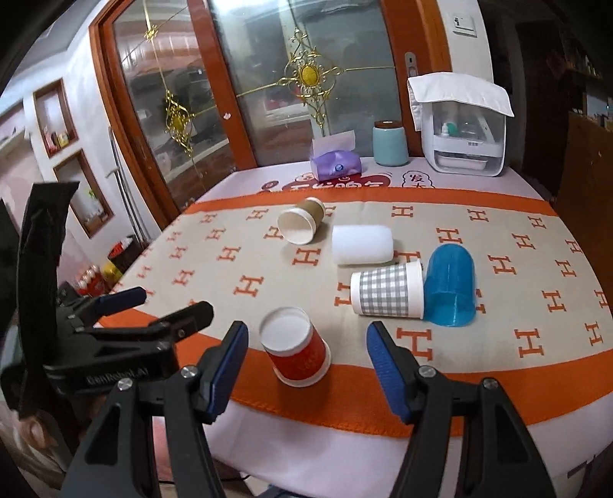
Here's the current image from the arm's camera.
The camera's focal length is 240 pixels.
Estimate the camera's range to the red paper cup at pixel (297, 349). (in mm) 205
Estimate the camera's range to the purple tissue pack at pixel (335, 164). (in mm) 624
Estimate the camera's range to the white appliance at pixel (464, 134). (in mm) 464
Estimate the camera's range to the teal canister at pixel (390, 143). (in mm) 600
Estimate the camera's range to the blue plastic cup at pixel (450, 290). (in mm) 222
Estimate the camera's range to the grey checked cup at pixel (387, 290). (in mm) 252
